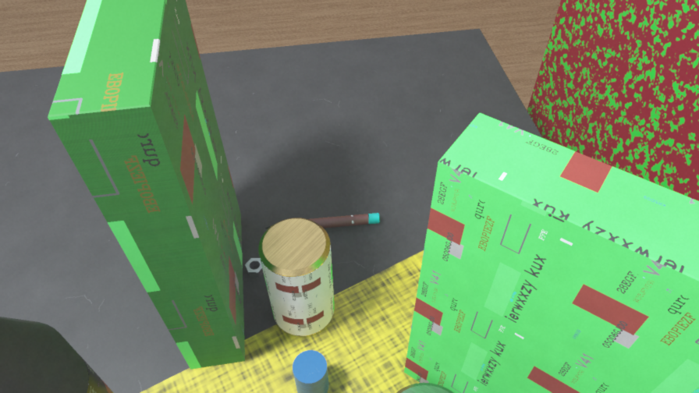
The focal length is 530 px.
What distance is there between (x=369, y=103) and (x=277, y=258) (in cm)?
40.1

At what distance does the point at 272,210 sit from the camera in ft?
2.192

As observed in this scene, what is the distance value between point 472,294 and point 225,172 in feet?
1.005

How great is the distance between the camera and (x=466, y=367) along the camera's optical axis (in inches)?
17.40

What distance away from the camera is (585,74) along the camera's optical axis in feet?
2.915

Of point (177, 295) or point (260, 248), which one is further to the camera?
point (260, 248)

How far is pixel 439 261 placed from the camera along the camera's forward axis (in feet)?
1.206

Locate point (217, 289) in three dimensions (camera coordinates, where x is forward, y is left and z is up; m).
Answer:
(0.433, 0.108, -0.076)

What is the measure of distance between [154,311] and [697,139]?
0.680m

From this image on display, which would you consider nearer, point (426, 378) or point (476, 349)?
point (476, 349)

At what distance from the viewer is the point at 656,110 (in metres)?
0.726

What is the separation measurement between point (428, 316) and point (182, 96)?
0.254 meters

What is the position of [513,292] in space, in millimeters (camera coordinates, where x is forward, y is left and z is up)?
(340, -106, -62)

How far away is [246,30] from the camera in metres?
2.126

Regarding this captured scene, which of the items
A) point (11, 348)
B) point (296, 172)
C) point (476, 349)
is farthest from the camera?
point (296, 172)

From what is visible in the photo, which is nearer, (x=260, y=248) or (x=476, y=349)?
(x=476, y=349)

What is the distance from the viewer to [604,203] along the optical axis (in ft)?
0.923

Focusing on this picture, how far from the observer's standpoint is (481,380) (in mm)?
440

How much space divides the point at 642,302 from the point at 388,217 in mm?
396

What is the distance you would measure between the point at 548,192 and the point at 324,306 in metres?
0.294

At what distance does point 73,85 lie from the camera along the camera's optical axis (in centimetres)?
30.2

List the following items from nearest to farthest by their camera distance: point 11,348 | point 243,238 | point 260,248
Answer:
point 11,348
point 260,248
point 243,238

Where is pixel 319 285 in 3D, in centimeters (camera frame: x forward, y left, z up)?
(49.1, 2.8, -8.2)
